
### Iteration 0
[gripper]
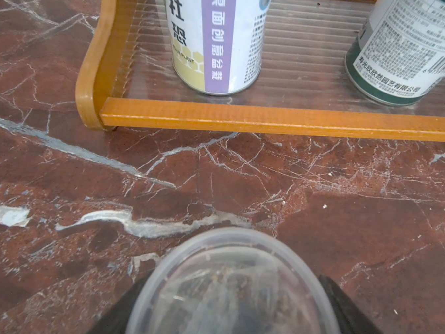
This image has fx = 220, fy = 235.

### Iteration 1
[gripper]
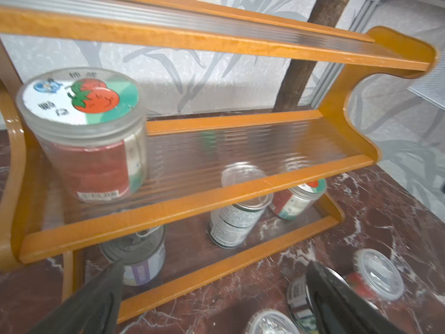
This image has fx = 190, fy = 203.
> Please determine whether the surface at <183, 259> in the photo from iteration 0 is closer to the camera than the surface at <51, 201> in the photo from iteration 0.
Yes.
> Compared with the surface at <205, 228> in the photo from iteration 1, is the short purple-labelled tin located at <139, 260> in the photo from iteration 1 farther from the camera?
No.
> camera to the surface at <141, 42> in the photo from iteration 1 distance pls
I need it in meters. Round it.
Close to 0.11m.
